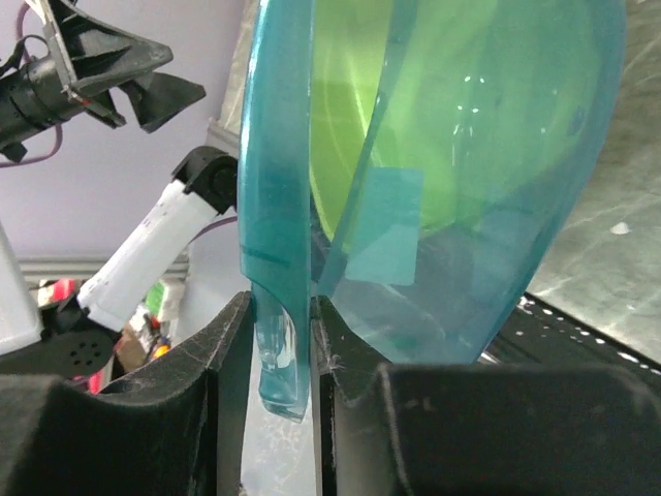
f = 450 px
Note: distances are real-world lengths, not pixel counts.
| pixel x=63, y=154–pixel x=95, y=240 distance | 16.6 centimetres. |
| depth to pixel x=70, y=227 | 75.9 centimetres. |
| distance camera to pixel x=45, y=241 | 74.3 centimetres. |
| farthest of pixel x=223, y=401 and pixel x=56, y=252 | Pixel x=56, y=252. |
| pixel x=63, y=154 range from camera | 70.6 centimetres. |
| estimated depth of pixel x=45, y=166 | 69.8 centimetres. |
| depth to pixel x=95, y=240 | 79.5 centimetres. |
